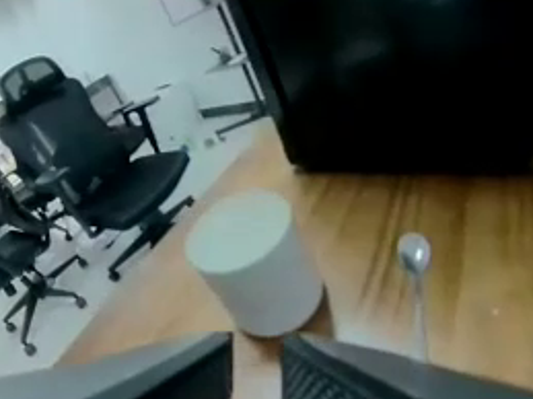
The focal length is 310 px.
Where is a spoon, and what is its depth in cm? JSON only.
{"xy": [416, 258], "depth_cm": 23.1}
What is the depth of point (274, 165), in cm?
44.9
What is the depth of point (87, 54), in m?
3.558
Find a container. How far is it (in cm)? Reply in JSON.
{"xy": [258, 262], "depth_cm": 18.7}
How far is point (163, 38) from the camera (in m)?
2.733
